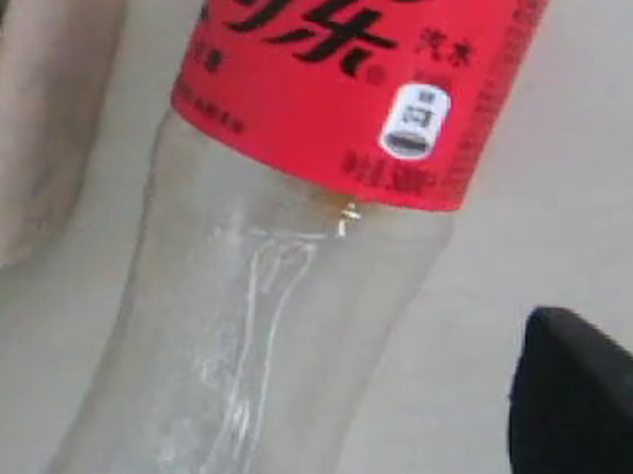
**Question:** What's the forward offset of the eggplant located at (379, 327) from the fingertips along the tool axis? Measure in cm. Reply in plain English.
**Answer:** This image doesn't seem to have an eggplant in it.

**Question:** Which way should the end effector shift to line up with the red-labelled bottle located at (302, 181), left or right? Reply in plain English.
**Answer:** Compared with the jaws, the red-labelled bottle located at (302, 181) is off to the right.

